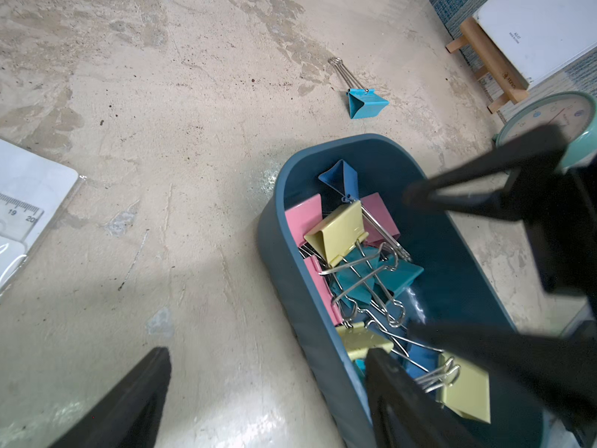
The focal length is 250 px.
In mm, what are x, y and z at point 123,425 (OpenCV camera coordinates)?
(-46, 49, 62)

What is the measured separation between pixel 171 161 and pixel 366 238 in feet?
0.584

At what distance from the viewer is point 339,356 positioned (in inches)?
5.15

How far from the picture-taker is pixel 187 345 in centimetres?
15.5

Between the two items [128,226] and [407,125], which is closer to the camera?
[128,226]

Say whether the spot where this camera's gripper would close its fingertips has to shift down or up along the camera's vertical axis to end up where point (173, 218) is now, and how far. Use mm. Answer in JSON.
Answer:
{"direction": "up", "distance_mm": 52}

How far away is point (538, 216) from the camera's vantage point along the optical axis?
16.6 centimetres

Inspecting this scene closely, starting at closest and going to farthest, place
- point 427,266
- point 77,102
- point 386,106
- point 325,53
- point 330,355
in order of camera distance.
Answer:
1. point 330,355
2. point 77,102
3. point 427,266
4. point 325,53
5. point 386,106

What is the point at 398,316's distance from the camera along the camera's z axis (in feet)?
0.788

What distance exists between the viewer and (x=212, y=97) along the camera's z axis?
0.226 meters

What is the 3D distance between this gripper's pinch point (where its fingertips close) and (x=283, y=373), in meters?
0.096

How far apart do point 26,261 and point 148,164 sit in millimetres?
90

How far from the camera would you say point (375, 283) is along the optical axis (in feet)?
0.767

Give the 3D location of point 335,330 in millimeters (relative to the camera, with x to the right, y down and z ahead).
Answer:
(18, 52, 134)

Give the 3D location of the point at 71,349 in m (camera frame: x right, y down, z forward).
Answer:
(-0.124, 0.064, 0.127)

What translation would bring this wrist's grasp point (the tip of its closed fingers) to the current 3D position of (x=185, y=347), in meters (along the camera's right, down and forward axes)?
(-0.062, 0.025, 0.058)

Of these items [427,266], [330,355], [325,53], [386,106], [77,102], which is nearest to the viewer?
[330,355]

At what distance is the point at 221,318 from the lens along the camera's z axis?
0.170 metres

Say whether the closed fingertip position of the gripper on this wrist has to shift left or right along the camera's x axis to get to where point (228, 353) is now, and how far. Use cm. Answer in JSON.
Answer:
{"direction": "left", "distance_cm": 3.8}

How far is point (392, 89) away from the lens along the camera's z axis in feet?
1.280

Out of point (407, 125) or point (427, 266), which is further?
point (407, 125)

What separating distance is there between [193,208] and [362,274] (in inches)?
6.01

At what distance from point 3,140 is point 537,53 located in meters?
0.756

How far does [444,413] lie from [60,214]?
0.678ft

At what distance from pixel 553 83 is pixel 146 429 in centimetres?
76.2

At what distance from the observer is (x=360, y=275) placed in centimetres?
22.8

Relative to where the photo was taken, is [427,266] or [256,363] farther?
[427,266]
